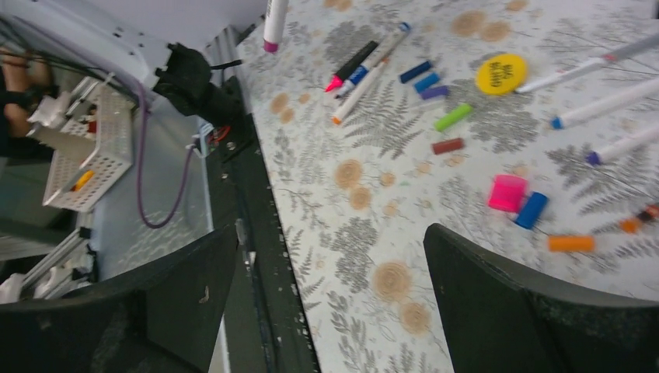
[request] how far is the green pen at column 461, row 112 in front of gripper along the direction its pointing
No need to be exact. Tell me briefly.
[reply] About 0.22 m, forward only.
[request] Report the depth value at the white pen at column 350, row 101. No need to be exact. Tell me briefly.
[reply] Roughly 0.46 m.
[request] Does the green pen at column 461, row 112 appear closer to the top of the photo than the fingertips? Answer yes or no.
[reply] Yes.
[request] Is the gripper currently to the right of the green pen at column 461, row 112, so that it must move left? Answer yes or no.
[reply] No
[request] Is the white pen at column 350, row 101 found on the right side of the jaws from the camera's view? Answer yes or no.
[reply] Yes
